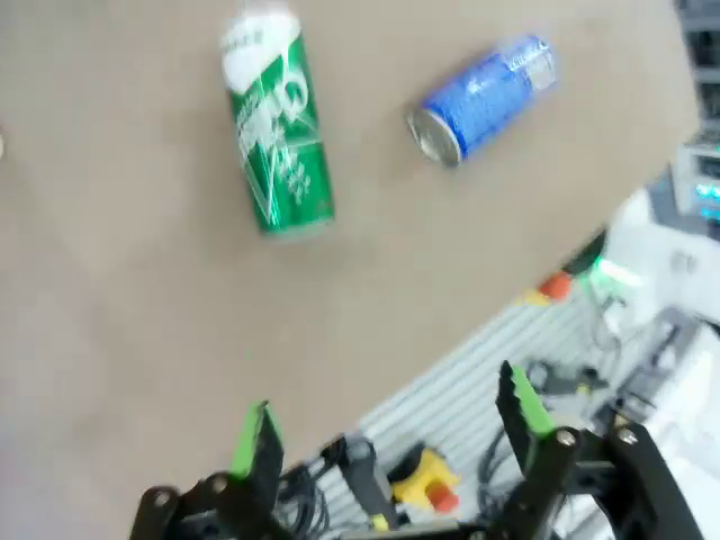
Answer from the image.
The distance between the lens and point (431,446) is 0.601m.
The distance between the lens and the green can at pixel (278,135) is 0.219m.
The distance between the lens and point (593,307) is 0.647m.
